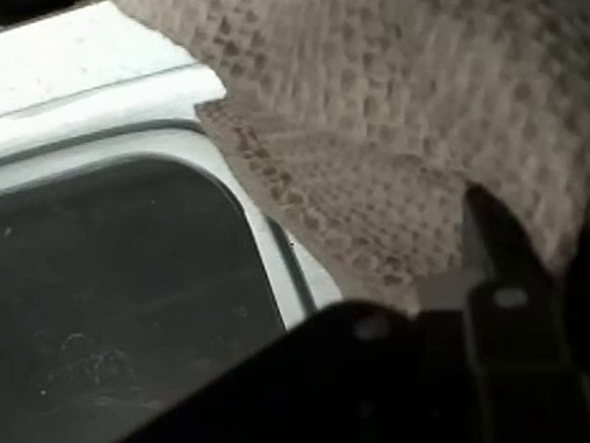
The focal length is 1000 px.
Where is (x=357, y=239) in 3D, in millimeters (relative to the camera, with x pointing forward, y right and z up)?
(182, 11, -3)

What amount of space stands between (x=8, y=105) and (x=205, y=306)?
6.69 inches

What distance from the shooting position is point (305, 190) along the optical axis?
186mm

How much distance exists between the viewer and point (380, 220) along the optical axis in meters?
0.177

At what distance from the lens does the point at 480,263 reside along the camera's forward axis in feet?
0.477

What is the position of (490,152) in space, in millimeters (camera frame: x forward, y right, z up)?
(147, 29, 10)

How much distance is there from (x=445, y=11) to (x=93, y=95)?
359 millimetres

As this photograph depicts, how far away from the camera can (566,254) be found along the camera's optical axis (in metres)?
0.142

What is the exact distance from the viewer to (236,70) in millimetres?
176

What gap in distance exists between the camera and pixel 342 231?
0.183 m

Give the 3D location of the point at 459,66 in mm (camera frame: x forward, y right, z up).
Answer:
(151, 25, 24)

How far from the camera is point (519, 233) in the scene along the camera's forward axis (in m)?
0.148

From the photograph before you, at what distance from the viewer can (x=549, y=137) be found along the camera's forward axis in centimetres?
14.2

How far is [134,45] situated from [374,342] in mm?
383

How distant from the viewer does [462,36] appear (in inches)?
5.97
